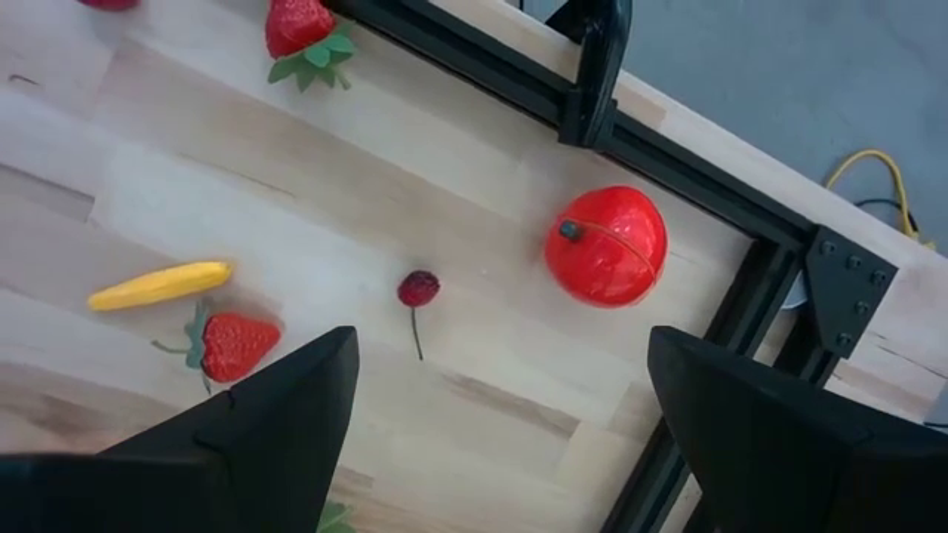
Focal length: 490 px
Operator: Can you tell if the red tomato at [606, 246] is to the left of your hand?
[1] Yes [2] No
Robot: 2
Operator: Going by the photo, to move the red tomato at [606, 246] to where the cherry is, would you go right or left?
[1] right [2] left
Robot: 2
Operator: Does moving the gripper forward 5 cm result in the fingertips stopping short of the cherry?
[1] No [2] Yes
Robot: 2
